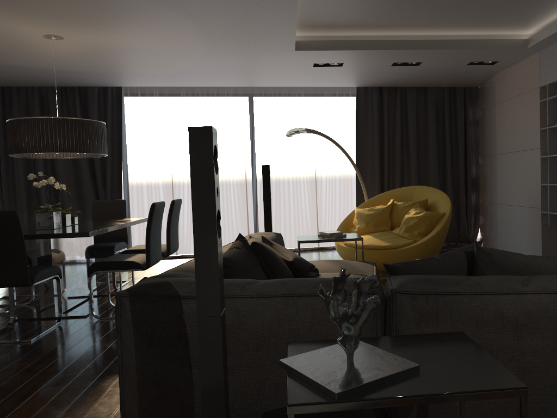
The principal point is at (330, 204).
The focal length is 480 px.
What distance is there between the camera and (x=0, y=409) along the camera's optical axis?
2411mm

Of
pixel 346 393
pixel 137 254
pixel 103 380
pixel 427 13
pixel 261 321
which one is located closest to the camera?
pixel 346 393

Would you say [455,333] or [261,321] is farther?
[261,321]

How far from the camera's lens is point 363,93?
290 inches

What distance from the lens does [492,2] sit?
442cm

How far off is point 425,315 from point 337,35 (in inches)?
163

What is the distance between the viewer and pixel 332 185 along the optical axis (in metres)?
7.67

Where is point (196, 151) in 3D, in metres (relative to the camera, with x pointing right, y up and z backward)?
(-0.41, 0.16, -1.44)

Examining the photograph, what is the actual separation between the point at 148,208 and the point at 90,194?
32.1 inches

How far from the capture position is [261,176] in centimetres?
749

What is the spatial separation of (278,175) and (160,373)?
5.79m

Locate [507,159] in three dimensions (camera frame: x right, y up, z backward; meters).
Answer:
(2.35, 0.59, -6.39)

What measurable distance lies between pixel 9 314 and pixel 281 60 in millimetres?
3713

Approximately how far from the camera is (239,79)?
6.43 meters

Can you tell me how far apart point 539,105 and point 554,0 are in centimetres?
137

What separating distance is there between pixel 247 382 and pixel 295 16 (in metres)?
3.20

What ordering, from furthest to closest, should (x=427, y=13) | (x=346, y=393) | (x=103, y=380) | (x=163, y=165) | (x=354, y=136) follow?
(x=354, y=136) → (x=163, y=165) → (x=427, y=13) → (x=103, y=380) → (x=346, y=393)

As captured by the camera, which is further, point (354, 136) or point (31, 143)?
point (354, 136)

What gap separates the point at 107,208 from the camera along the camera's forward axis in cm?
556

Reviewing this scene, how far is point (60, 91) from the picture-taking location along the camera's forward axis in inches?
265

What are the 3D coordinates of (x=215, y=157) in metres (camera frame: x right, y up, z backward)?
(-0.37, 0.15, -1.53)

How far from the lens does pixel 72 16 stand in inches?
153

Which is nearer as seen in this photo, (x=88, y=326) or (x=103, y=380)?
(x=103, y=380)
